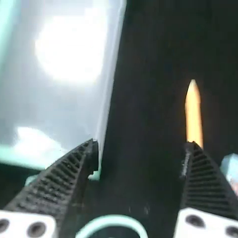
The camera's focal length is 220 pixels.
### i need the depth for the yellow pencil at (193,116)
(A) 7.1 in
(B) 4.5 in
(A)

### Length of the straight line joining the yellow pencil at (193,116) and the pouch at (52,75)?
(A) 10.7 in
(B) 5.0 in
(B)

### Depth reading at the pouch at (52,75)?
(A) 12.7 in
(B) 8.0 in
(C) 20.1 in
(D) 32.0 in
(B)

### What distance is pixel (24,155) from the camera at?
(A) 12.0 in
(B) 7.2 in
(B)

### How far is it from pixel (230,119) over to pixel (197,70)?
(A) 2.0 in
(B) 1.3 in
(A)

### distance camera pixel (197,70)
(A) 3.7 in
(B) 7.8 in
(B)

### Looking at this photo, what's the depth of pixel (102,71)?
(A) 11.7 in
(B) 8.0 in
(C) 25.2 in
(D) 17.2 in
(B)

